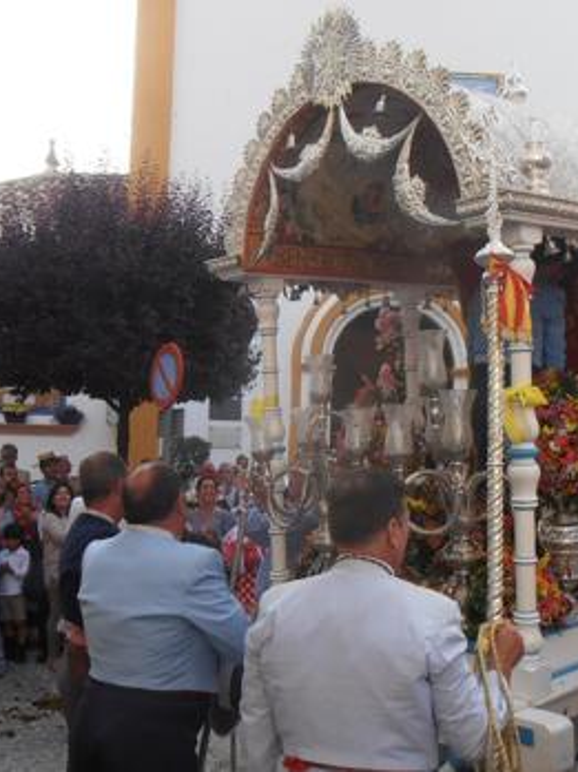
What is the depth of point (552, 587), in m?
4.82
